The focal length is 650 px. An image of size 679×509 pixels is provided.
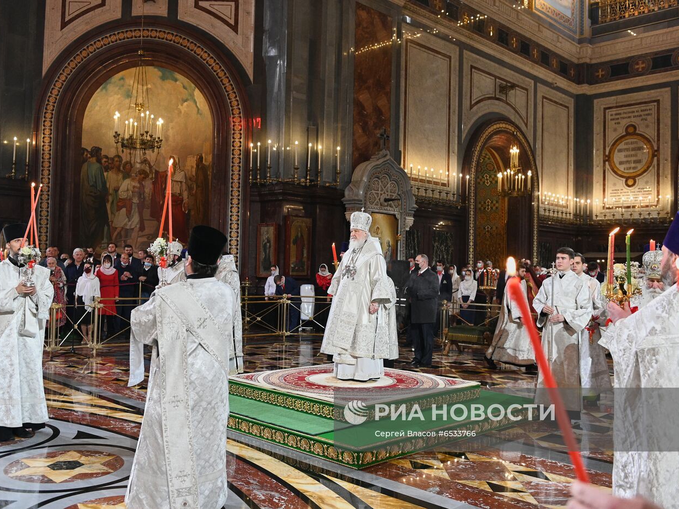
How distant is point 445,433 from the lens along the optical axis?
19.3 feet

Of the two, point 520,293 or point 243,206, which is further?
point 243,206

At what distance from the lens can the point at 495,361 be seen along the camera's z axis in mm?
9685

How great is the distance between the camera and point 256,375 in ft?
24.4

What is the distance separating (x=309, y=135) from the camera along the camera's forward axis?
1461 cm

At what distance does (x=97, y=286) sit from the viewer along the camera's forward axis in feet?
38.3

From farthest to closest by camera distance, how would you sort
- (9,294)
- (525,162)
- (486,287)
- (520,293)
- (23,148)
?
(525,162), (486,287), (23,148), (9,294), (520,293)

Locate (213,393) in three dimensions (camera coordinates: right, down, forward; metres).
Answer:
(-0.74, 0.82, 3.79)

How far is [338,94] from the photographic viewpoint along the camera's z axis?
15274 mm

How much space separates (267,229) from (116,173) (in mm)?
4022

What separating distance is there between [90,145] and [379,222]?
6899 millimetres

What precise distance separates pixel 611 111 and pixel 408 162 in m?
10.1

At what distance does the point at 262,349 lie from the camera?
11.3 metres

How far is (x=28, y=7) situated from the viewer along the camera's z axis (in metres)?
13.5

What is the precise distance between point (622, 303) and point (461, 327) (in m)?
7.03

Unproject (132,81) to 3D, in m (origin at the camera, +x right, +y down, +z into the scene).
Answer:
(-4.89, -4.09, 15.19)

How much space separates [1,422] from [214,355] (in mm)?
2609

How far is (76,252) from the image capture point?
12206 mm

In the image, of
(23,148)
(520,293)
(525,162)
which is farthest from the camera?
(525,162)

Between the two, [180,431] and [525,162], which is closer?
[180,431]

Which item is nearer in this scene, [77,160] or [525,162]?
[77,160]

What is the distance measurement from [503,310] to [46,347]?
7.09 meters

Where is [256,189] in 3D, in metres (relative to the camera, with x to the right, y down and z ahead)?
(-1.84, -1.45, 14.41)
